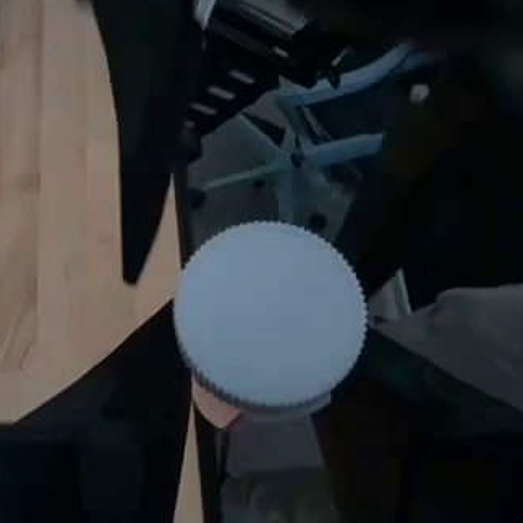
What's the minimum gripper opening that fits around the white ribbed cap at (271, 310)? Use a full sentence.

From the image, the width of the white ribbed cap at (271, 310) is estimated at 2.7 cm.

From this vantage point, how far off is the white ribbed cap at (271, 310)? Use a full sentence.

From the viewpoint of this photo, the white ribbed cap at (271, 310) is 7.4 cm away.

